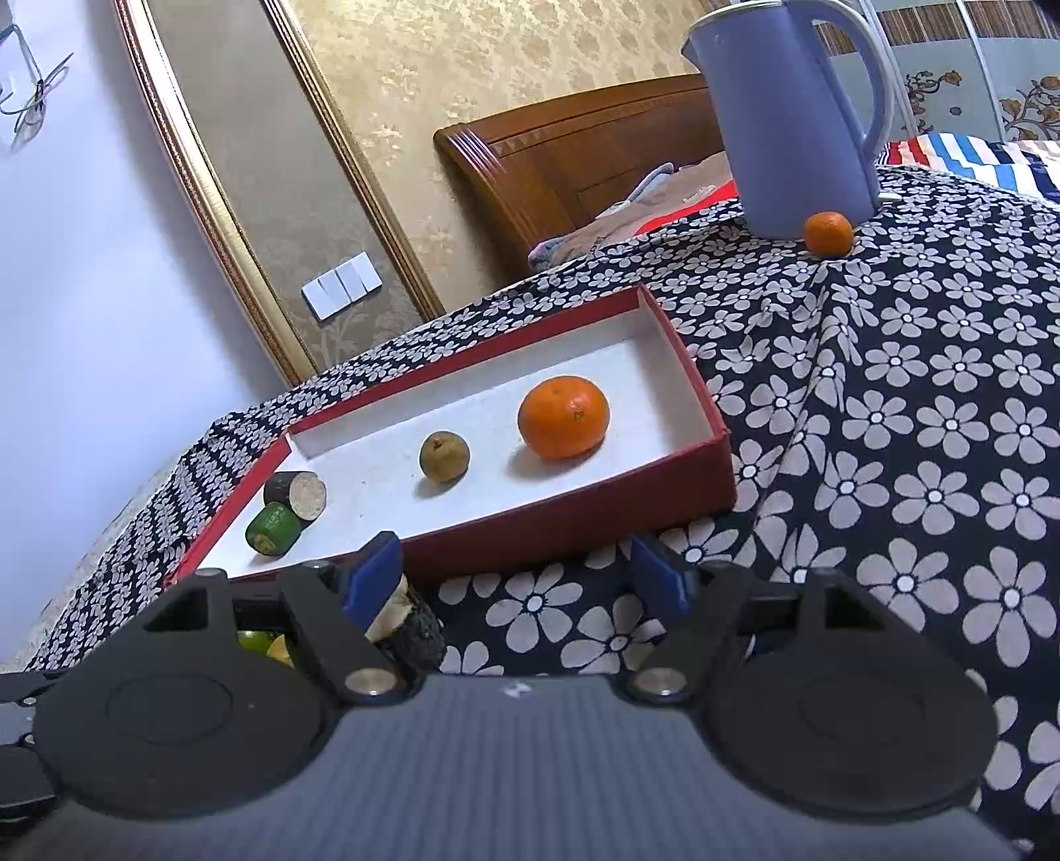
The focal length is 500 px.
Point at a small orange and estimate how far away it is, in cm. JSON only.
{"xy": [829, 234], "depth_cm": 30.5}
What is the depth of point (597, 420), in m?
0.233
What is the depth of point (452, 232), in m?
1.232
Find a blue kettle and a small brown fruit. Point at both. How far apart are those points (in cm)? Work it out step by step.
Blue kettle: at (795, 120), depth ≈ 32.8 cm
Small brown fruit: at (444, 457), depth ≈ 26.2 cm
Offset in the image plane ≈ 40.7 cm
Depth offset = 32.8 - 26.2 = 6.6 cm
Straight-line distance = √(offset in the image plane² + depth offset²) = √(40.7² + 6.6²) = 41.2 cm
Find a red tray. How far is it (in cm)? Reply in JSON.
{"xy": [570, 524], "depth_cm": 17.7}
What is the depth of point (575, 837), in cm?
3.3
